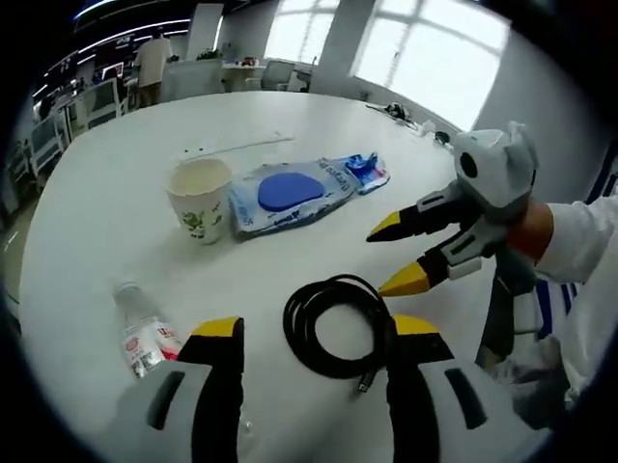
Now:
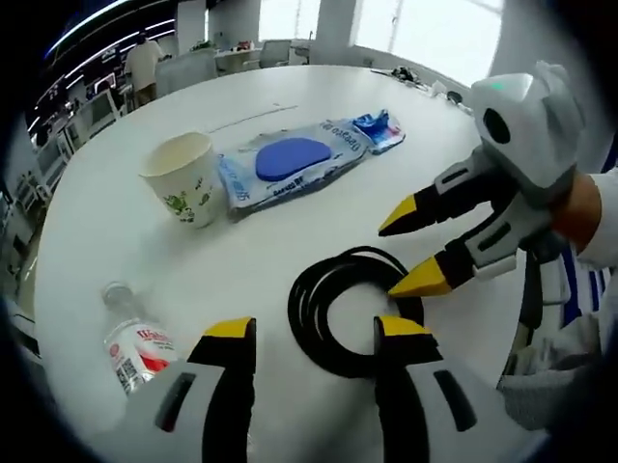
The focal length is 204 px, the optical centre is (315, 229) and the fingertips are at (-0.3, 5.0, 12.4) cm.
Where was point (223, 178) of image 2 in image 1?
[231, 203]
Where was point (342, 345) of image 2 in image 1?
[327, 351]
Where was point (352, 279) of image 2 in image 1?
[336, 300]
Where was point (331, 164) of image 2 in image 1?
[324, 202]
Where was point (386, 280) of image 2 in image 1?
[362, 302]
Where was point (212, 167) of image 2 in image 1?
[226, 192]
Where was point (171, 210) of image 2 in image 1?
[183, 224]
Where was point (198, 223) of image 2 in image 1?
[206, 240]
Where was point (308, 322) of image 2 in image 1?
[299, 331]
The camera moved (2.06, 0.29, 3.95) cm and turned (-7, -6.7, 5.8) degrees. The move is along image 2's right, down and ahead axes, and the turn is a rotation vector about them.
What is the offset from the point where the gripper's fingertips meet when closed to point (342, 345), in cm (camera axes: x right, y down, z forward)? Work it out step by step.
Match in image 1: (327, 351)
Lens distortion: too large to triangulate
Estimated depth ≈ 13.2 cm
Right of the camera ≈ 2.0 cm
Down from the camera ≈ 8.6 cm
Offset = (right, down, depth) - fingertips = (2.0, 8.6, 13.2) - (-0.3, 5.0, 12.4) = (2.3, 3.6, 0.8) cm
Would the fingertips close on that exact spot? no
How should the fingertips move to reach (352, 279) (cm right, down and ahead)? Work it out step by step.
Match in image 1: (336, 300)
Lens distortion: small
Corrected for the turn = (336, 300) rotated by (7, 6.7, -5.8) degrees = (365, 271)
Disparity in x = 365 - 352 = 13 px
Pixels from centre = 365 - 315 = 50 px
Depth = (focal length × move right - pixels from centre × move ahead) / disparity = (204 × 2.06 - 50 × 3.95) / 13 = (420.24 - 197.5) / 13 = 222.74 / 13 = 17.1 cm
Right of the camera ≈ 3.3 cm
Down from the camera ≈ 4.3 cm
Offset = (right, down, depth) - fingertips = (3.3, 4.3, 17.1) - (-0.3, 5.0, 12.4) = (3.6, -0.7, 4.7) cm
Would the fingertips close on that exact spot? no
